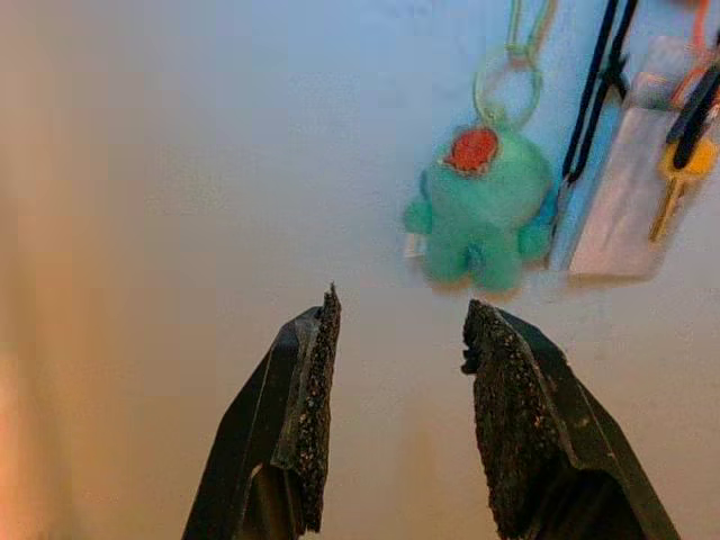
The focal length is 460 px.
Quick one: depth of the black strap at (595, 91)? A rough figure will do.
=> Around 26 centimeters
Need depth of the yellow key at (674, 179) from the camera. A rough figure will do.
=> Around 27 centimeters
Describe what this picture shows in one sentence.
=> Two dark gripper jaws point toward a pale surface where a green plush toy with a red patch, a clear sleeve and a yellow-headed key hang from cords.
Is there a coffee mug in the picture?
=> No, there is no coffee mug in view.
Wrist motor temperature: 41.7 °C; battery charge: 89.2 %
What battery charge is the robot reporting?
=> The battery charge is 89.2 %.
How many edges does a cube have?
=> Twelve edges
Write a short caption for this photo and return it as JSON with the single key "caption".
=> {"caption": "A gripper facing a pale surface with a plush toy and a key hanging nearby"}
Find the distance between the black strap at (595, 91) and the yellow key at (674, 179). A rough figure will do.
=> Around 7 centimeters
